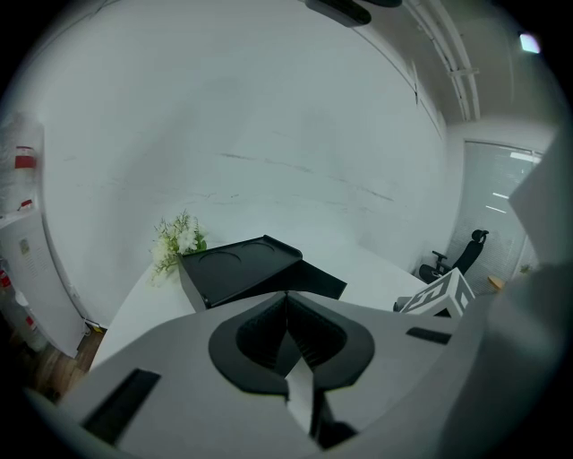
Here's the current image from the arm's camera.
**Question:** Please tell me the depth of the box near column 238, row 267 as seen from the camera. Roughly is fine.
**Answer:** 24 cm

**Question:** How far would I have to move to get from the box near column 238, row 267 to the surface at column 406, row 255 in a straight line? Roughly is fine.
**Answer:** 169 cm

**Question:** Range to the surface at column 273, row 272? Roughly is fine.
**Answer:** 24 cm

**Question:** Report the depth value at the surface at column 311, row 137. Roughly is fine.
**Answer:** 46 cm

